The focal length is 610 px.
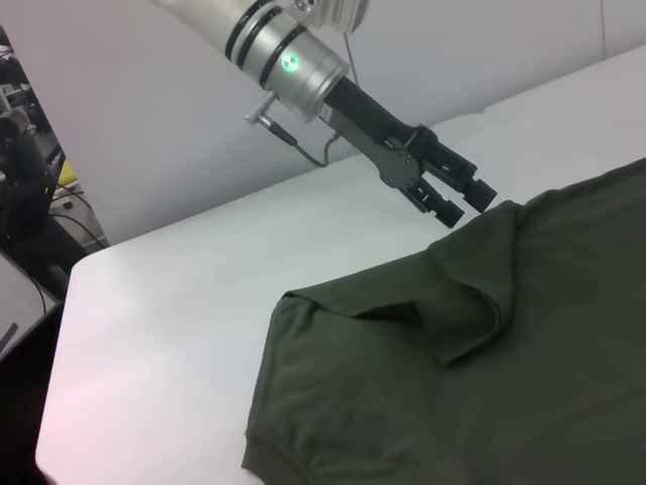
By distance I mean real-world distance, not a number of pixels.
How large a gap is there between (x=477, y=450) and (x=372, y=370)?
0.10m

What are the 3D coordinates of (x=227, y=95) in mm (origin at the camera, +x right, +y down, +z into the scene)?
(-131, -192, 792)

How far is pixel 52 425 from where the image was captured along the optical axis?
487 millimetres

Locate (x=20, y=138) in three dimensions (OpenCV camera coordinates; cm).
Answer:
(-68.4, -23.4, 137.0)

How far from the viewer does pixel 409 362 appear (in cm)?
42.3

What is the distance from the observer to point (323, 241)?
634 millimetres

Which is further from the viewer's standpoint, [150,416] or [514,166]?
[514,166]

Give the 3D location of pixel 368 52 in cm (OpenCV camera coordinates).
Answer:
(5.4, -26.0, 83.0)

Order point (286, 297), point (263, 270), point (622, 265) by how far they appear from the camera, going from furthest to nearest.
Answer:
point (263, 270) > point (286, 297) > point (622, 265)

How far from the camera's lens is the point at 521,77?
89.5 centimetres

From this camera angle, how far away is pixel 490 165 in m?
0.69

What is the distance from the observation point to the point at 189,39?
747mm

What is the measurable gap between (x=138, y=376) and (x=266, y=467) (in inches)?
7.44

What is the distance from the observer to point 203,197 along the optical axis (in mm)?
835

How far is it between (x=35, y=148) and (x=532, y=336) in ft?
4.37

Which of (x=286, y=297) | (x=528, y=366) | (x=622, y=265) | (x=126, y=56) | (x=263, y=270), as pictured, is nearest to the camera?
(x=528, y=366)

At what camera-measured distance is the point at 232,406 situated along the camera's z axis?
0.45 metres

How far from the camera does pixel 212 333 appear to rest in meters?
0.54

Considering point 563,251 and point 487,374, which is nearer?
point 487,374

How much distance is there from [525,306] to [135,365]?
0.33 metres

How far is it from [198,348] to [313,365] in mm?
126

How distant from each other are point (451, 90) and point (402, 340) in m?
0.54

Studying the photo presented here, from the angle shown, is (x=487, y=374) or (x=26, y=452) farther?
(x=26, y=452)
